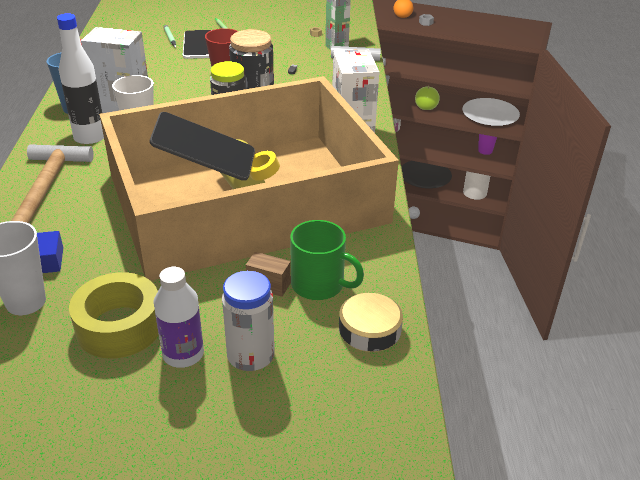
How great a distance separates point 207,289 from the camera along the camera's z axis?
3.530 ft

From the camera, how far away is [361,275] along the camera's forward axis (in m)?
1.03

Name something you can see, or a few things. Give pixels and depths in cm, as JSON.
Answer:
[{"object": "bottle", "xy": [178, 319], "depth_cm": 90.6}, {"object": "hammer", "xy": [48, 173], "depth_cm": 126.0}]

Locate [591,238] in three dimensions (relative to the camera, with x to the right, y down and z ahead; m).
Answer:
(0.988, -0.005, 2.710)

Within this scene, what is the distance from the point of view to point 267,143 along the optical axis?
1.37 metres

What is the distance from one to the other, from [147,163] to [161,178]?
39 millimetres

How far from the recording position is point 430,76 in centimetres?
235.5

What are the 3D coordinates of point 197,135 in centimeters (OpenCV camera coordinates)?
(-19.0, -16.2, 115.8)

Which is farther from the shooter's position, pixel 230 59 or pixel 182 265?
pixel 230 59

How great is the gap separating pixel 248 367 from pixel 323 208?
0.976 feet

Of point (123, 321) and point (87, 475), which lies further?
point (123, 321)

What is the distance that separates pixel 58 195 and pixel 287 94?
0.43m

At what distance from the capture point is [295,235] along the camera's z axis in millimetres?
1057

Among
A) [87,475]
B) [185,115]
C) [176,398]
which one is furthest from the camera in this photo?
[185,115]

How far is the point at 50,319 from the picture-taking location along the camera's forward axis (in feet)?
3.36

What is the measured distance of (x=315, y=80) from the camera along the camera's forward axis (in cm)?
133.6

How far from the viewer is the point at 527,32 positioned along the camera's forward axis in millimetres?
2269

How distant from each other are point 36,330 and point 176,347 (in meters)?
0.21
